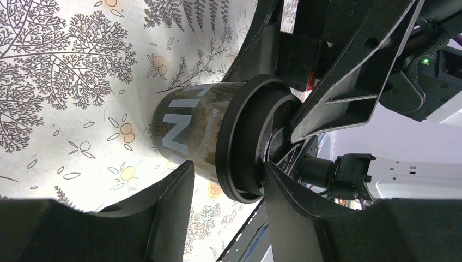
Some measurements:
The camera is 17.1 cm above the tabletop.
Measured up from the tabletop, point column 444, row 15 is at 18.8 cm.
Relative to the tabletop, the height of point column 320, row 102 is 12.7 cm.
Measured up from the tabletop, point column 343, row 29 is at 12.5 cm.
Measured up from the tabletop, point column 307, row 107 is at 12.1 cm.
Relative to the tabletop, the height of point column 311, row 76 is 10.0 cm.
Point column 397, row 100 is 16.8 cm above the tabletop.
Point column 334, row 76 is 13.3 cm above the tabletop.
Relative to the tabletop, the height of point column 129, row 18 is 0.0 cm.
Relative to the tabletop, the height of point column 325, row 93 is 12.9 cm.
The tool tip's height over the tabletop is 8.8 cm.
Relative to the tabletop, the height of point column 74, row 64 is 0.0 cm.
